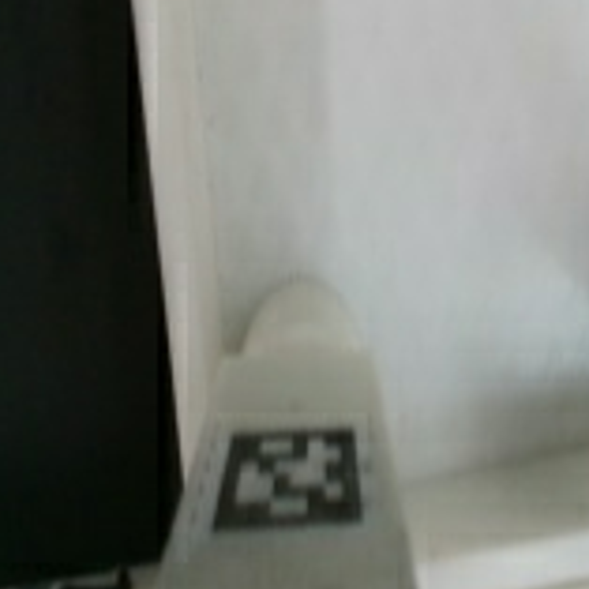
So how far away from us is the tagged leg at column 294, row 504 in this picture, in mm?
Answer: The camera is 84 mm from the tagged leg at column 294, row 504.
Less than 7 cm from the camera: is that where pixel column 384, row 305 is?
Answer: No
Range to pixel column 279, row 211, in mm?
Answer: I'd estimate 149 mm.
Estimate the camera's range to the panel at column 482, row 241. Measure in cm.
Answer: Around 14.9 cm.
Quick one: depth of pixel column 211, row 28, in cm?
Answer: Its depth is about 14.3 cm.
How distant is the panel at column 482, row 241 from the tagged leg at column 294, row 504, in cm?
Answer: My estimate is 8.5 cm.
